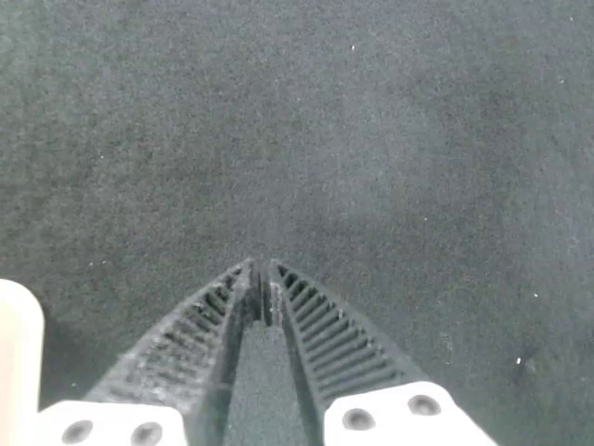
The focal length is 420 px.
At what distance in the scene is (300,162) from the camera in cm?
19.0

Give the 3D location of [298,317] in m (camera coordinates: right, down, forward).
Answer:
(-0.002, 0.024, 0.108)

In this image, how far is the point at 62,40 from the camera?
7.30 inches

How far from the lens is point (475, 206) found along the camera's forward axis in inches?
7.96

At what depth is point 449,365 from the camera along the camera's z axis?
0.188 metres

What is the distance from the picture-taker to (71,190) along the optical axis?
0.568ft

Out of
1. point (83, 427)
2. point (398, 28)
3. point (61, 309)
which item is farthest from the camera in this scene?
point (398, 28)

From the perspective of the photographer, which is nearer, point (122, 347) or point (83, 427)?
point (83, 427)

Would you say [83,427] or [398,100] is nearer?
[83,427]

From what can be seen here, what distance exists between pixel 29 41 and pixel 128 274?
0.372 feet

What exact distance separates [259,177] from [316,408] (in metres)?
0.119

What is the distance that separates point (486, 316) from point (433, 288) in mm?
29

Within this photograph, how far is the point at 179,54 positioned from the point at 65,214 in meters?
0.086

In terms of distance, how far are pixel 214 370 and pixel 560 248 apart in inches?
7.42

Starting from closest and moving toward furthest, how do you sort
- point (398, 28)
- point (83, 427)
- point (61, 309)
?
1. point (83, 427)
2. point (61, 309)
3. point (398, 28)

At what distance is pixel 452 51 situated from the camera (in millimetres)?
214

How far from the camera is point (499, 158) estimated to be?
209 millimetres

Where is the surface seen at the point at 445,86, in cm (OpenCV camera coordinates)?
(7.0, -6.8, 21.0)

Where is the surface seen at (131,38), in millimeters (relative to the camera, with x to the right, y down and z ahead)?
(-79, -83, 190)

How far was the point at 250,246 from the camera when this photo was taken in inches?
7.07

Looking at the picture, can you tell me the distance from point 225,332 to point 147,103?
0.125m

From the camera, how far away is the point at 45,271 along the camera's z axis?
166mm

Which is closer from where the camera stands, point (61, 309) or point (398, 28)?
point (61, 309)
